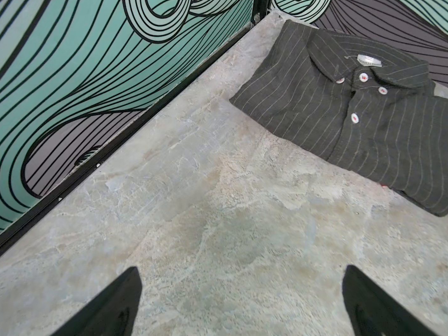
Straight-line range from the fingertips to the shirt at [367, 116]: 252 mm.
